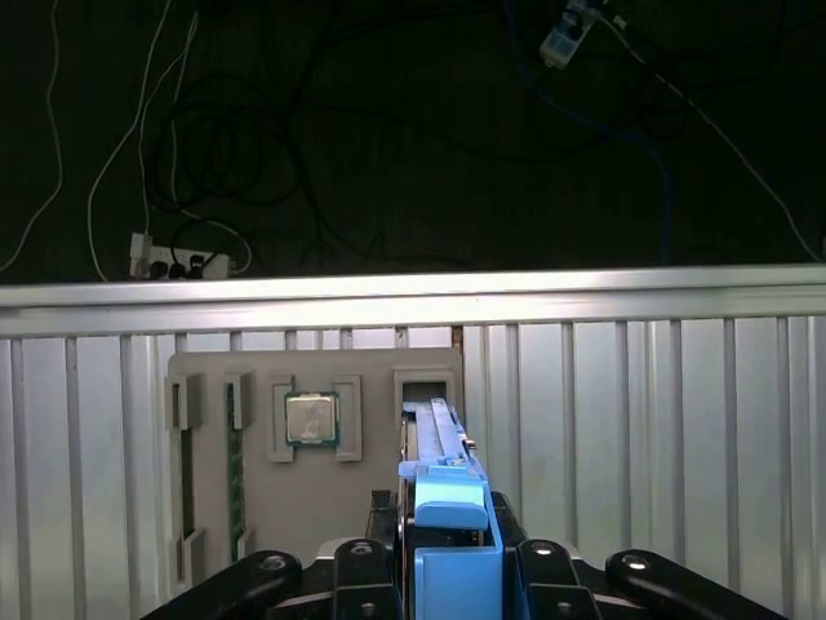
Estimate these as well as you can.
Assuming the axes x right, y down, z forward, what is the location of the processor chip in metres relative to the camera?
-0.069, 0.065, 0.346

